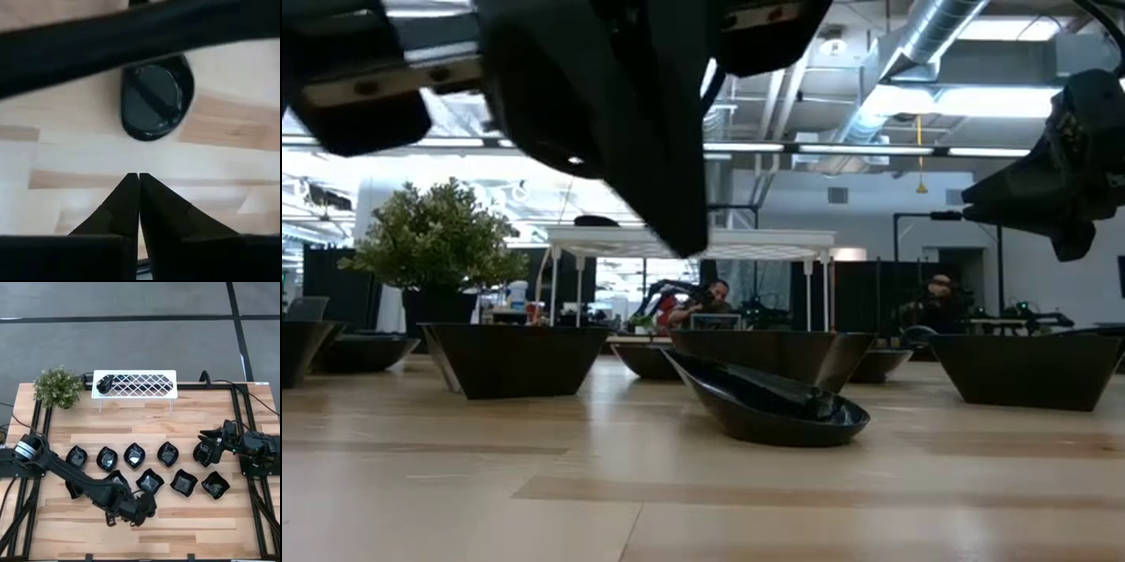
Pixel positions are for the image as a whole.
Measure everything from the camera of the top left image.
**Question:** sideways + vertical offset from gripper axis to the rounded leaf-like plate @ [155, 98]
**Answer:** 1.3 centimeters right and 2.9 centimeters up, roughly.

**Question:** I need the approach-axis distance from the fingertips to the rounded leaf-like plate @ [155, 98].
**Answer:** That'd be 5.3 centimeters.

